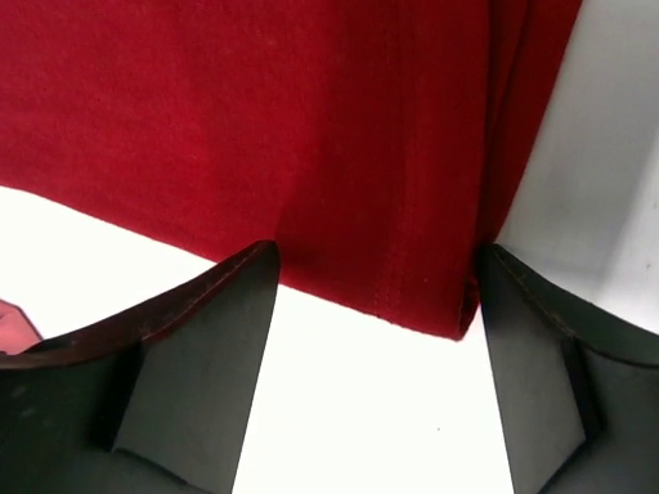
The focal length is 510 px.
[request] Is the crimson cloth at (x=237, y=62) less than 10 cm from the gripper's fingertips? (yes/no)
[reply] yes
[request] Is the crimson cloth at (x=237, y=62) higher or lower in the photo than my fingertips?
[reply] higher
